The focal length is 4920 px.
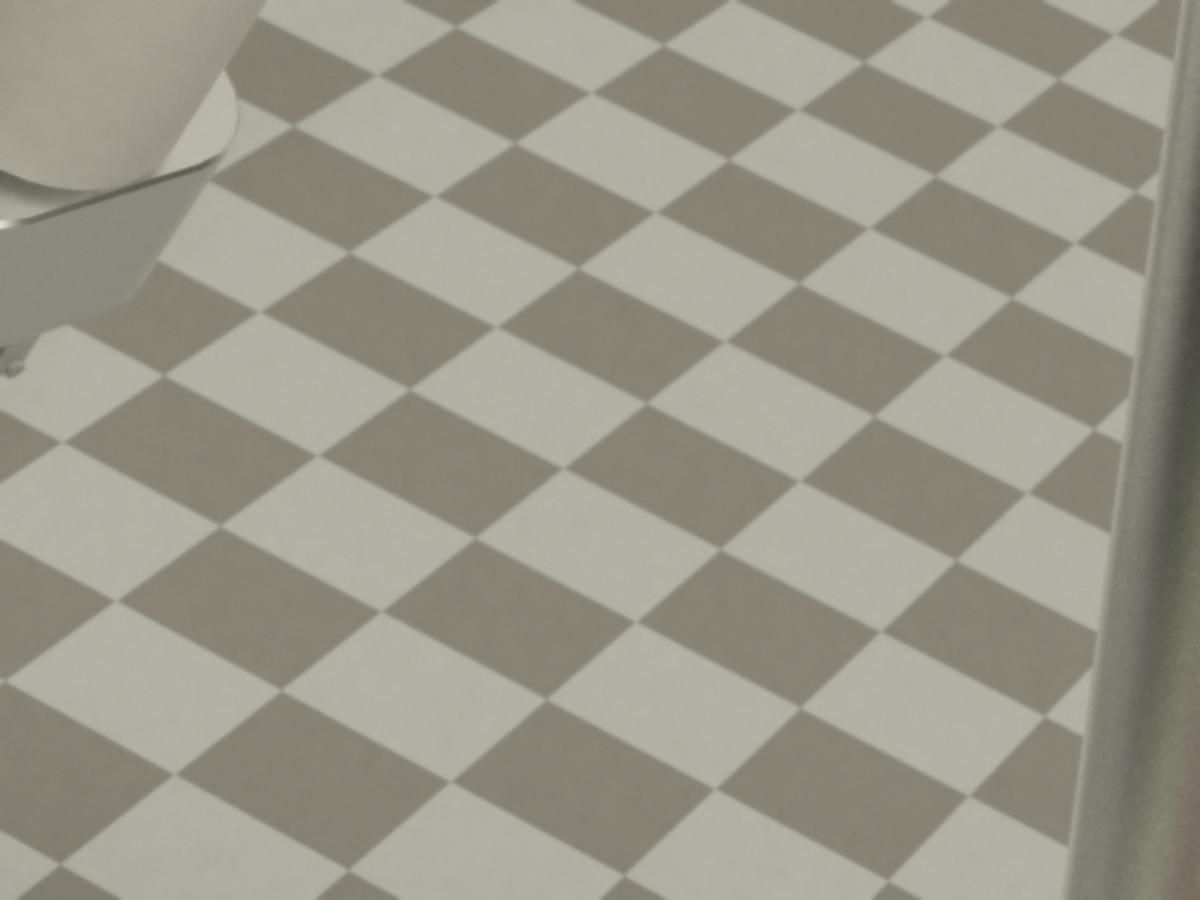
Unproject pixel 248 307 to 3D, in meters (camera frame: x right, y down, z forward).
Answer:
(-0.097, -0.039, 1.360)

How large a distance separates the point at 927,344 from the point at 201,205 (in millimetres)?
216

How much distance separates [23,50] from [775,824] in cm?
40.2

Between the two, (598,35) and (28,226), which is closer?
(28,226)

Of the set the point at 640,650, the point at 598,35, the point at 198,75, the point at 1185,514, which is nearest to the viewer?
the point at 1185,514

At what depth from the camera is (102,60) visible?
87.6 cm

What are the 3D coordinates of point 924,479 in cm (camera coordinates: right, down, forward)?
(9.1, 0.8, 137.4)

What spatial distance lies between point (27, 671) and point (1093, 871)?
47.5cm

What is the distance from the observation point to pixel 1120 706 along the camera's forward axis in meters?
0.756

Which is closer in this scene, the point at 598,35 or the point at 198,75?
the point at 198,75

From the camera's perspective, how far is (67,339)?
132.2 cm

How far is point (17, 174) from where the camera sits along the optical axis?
90.1cm

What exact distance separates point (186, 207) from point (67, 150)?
5.0 cm

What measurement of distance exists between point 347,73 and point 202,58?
60.7cm

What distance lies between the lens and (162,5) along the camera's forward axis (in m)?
0.865

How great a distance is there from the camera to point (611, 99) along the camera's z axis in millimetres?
1519

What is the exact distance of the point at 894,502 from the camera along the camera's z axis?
1.359m

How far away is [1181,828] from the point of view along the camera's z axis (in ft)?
2.464

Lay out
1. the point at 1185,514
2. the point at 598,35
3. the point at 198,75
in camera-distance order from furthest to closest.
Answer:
the point at 598,35 → the point at 198,75 → the point at 1185,514

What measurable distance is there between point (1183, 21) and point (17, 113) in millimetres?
252

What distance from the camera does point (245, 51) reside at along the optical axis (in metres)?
1.485

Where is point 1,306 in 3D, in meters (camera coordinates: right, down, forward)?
(-0.113, -0.027, 0.927)
